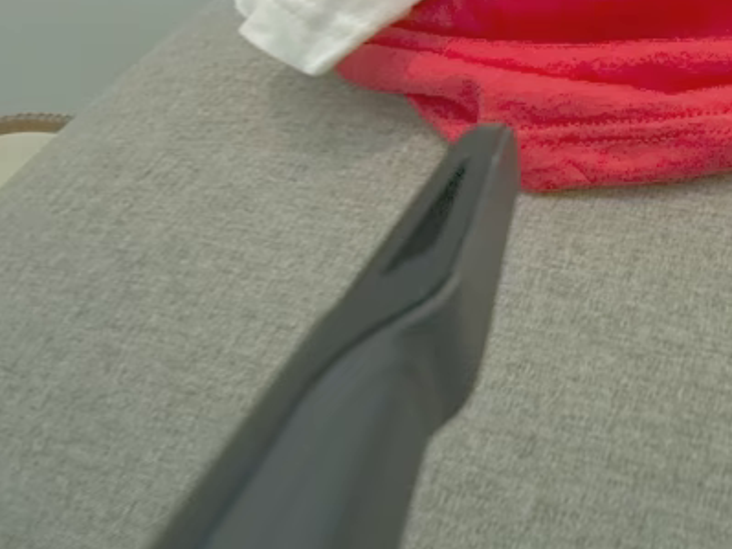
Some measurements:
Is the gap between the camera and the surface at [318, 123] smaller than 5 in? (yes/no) No.
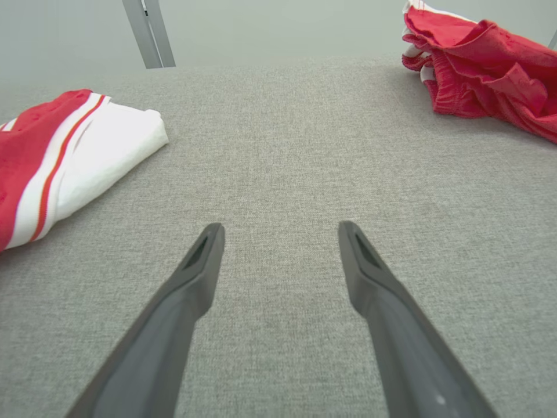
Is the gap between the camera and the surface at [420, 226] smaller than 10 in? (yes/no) Yes.
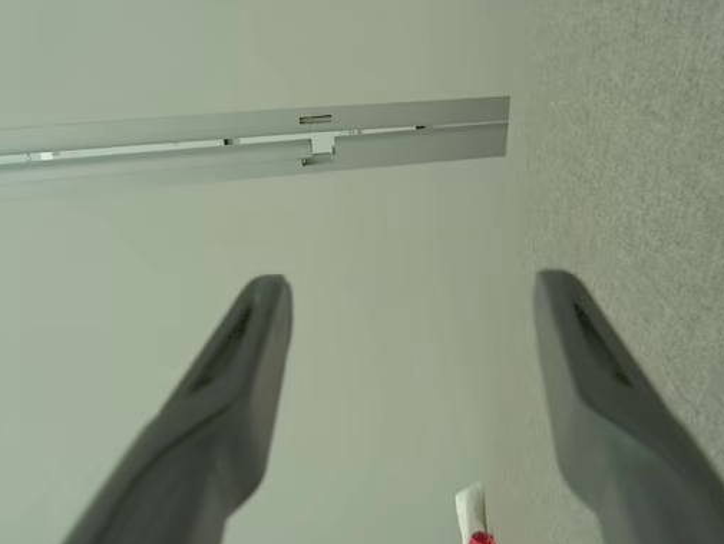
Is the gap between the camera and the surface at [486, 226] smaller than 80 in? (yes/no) Yes.
